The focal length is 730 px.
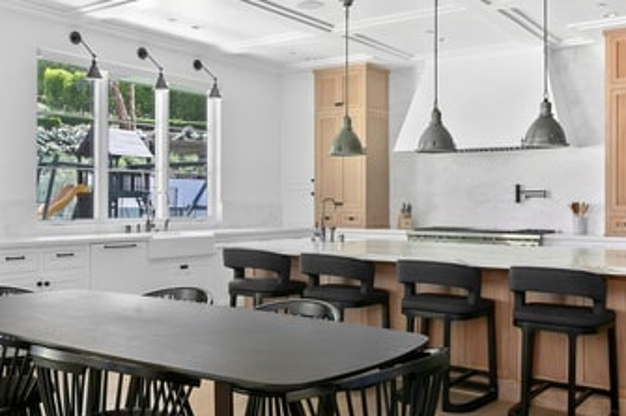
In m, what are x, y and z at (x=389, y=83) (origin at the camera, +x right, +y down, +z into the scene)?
(0.90, -1.48, 8.58)

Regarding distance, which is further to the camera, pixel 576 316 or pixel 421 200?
pixel 421 200

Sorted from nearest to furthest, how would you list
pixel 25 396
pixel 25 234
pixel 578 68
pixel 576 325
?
1. pixel 25 396
2. pixel 576 325
3. pixel 25 234
4. pixel 578 68

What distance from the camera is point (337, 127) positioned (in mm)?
8292

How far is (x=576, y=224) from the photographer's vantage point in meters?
7.23

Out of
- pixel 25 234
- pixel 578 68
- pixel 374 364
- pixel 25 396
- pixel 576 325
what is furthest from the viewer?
pixel 578 68

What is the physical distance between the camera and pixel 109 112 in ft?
22.6

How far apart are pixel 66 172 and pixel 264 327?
4270mm

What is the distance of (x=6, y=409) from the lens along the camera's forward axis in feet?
8.97

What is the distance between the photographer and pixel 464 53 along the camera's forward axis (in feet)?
25.0

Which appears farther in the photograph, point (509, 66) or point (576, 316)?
point (509, 66)

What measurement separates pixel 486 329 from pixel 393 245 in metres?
1.13

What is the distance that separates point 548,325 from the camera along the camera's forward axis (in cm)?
376

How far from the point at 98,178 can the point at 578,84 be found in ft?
15.5

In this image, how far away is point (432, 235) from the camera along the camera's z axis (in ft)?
25.4

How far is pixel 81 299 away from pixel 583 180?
17.7 ft

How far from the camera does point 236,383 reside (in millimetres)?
1987

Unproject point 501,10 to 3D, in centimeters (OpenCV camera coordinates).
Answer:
(155, -163, 598)

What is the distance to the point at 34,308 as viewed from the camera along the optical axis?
3.20 m

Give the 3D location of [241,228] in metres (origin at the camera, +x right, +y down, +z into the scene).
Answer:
(-0.79, 0.23, 8.06)

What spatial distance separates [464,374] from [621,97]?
3393 millimetres

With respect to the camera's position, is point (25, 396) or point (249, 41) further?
point (249, 41)

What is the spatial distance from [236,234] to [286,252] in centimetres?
242
